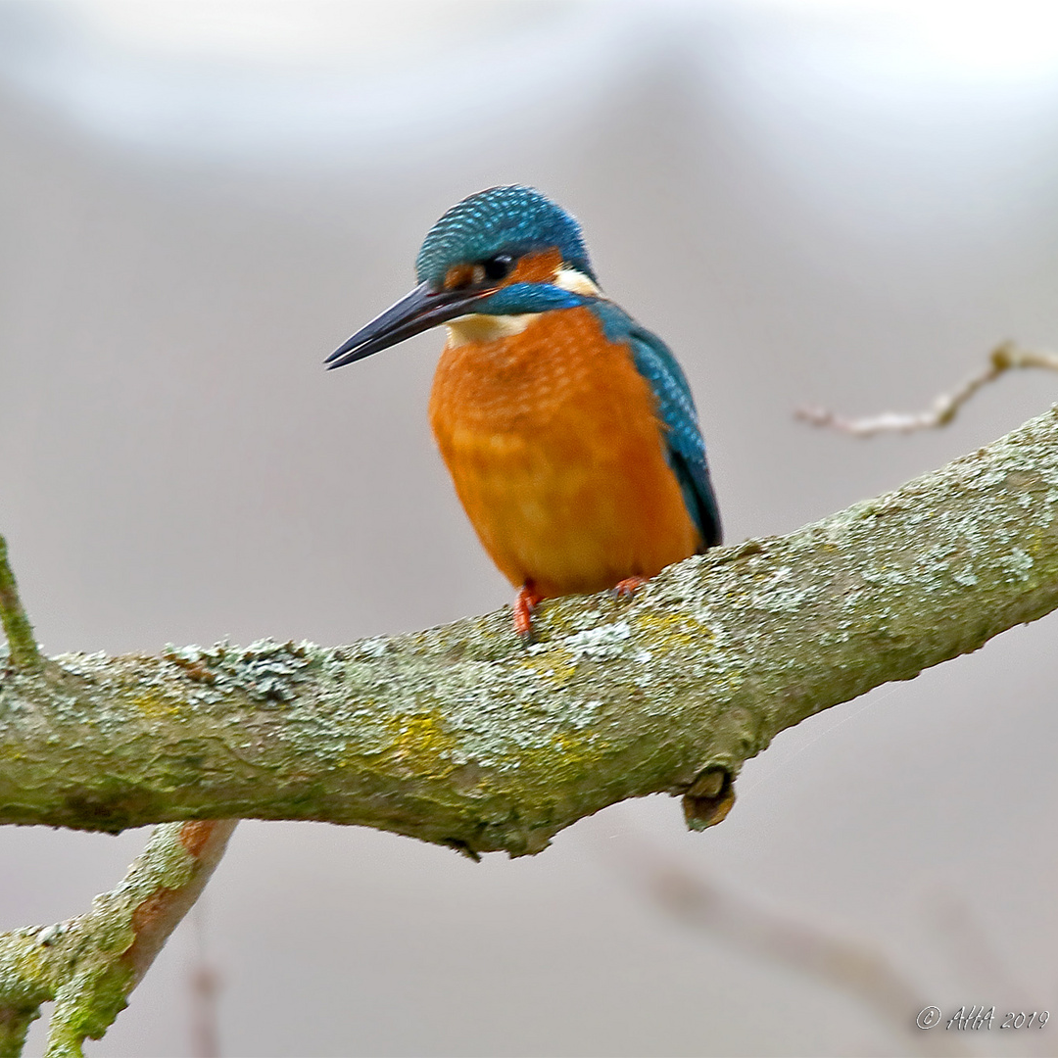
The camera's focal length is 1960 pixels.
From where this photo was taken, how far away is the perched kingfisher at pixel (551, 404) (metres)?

Its depth is about 0.31 m.

